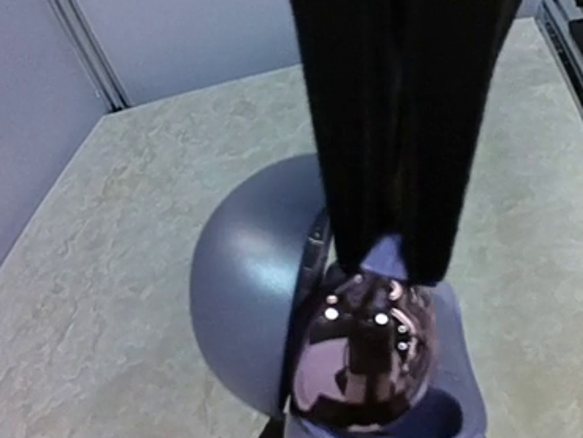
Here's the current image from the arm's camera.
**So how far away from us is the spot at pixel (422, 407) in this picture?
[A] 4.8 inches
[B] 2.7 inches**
[B] 2.7 inches

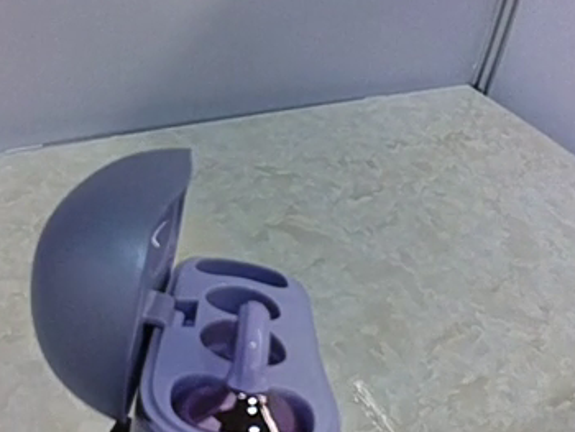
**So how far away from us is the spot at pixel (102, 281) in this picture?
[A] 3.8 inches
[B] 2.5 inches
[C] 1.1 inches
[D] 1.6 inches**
[B] 2.5 inches

